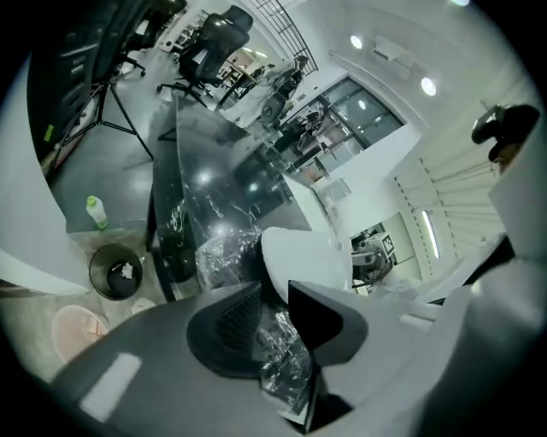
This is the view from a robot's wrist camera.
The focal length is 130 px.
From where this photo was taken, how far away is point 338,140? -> 3.95 meters
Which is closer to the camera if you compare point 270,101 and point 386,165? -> point 270,101
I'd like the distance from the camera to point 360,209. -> 3.68 meters
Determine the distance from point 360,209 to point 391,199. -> 1.08 meters
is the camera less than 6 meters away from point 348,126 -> yes
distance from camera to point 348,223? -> 3.92 meters
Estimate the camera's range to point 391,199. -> 3.13 meters
